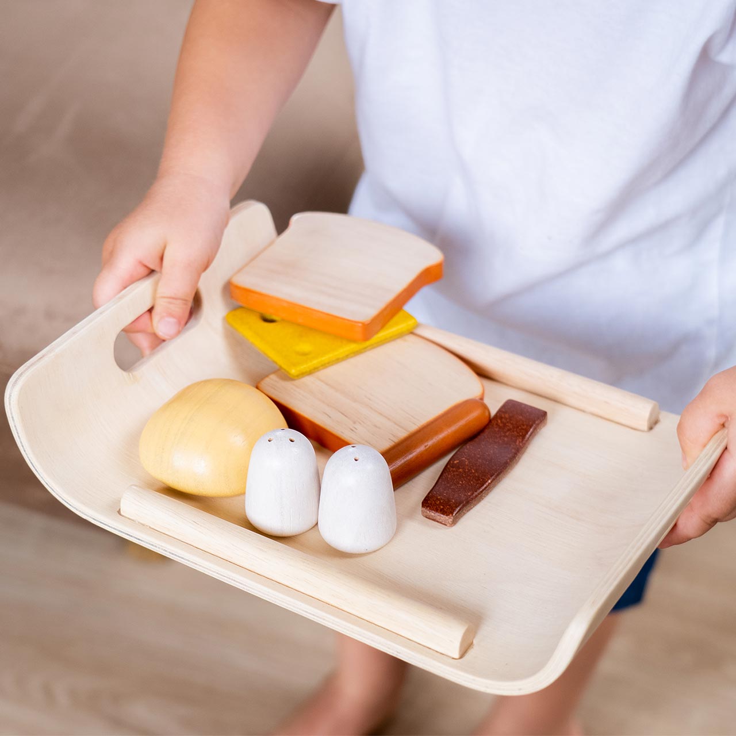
The object referred to as the wooden dowel on tray at (x=299, y=571) is roughly 158 millimeters long.
The toy wooden bun at (x=207, y=436) is roughly 65 millimeters across.
The estimated length of the toy wooden bread slice at (x=386, y=403) is 113 millimeters.
